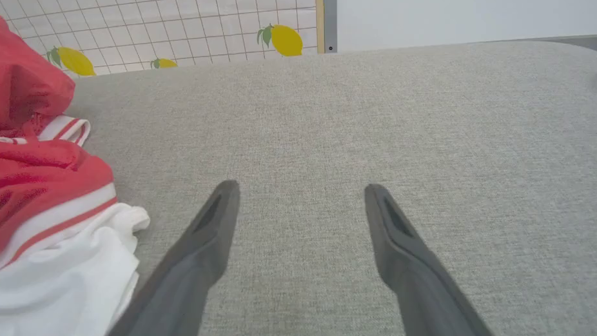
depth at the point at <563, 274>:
14.6 centimetres
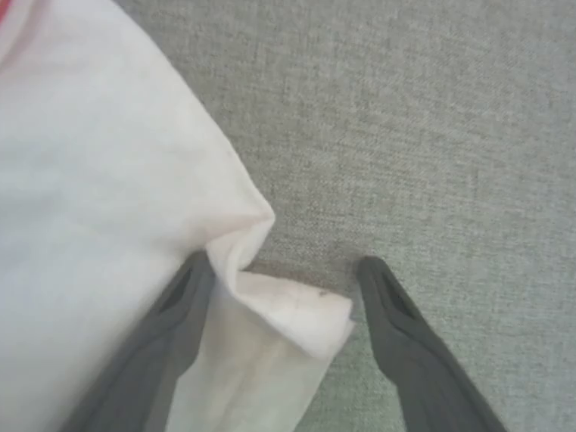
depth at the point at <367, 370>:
10.2 centimetres
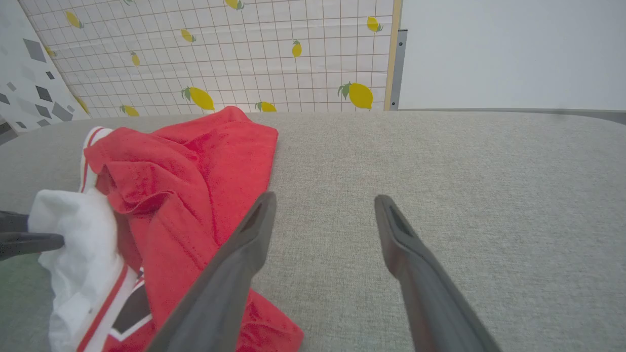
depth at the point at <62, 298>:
16.0 centimetres
